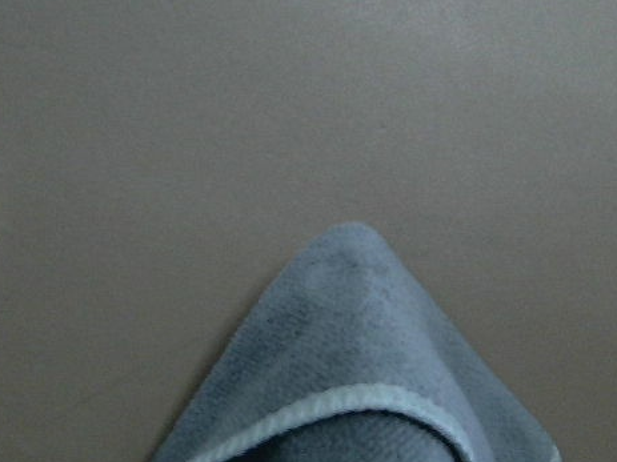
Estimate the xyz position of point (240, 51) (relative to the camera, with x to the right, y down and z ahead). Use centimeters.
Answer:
(-2.4, -6.3, 21.8)

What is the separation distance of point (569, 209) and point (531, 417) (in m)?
0.081

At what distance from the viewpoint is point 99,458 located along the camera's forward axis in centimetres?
21.6

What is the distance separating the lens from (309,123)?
222 mm

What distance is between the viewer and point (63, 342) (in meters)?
0.214

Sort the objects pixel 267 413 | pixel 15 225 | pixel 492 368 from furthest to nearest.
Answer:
1. pixel 492 368
2. pixel 15 225
3. pixel 267 413

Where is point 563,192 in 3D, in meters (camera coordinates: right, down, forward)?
(0.097, -0.015, 0.233)

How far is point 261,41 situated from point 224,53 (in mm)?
14

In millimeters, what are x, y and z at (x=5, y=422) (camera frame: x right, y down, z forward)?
(-103, 66, 212)

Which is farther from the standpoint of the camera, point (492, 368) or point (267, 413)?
point (492, 368)

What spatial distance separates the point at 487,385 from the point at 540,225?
2.50 inches

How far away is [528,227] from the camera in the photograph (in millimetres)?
232

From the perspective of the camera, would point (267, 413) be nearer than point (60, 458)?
Yes

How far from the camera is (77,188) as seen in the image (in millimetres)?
214

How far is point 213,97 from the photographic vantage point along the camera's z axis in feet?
0.714

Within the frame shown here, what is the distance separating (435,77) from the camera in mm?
226

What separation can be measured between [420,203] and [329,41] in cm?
6.7

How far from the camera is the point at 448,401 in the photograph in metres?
0.171

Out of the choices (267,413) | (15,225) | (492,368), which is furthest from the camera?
(492,368)

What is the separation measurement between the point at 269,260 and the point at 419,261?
0.181 ft

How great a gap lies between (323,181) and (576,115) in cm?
10.1

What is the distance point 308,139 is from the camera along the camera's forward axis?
22.2 centimetres
